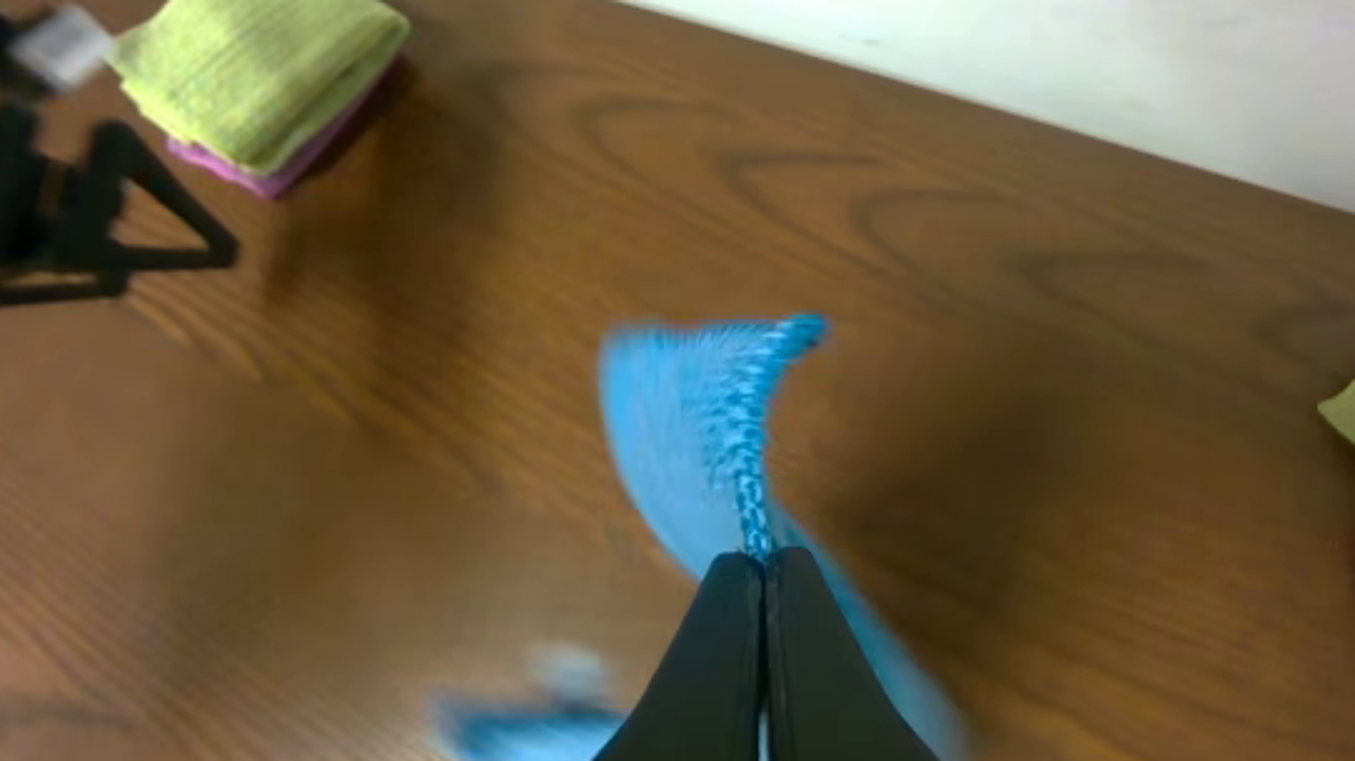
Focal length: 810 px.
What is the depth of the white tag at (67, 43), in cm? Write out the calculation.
Physical size ≈ 3.6 cm
Edge pixels: (38, 73), (93, 18)
Apparent size = √((93 − 38)² + (73 − 18)²) = 78 px
Distance = focal length × physical size ÷ apparent size = 810 × 3.6 ÷ 78 = 37.4 cm
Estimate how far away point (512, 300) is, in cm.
50.4
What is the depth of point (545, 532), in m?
0.441
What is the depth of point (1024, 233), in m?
0.491
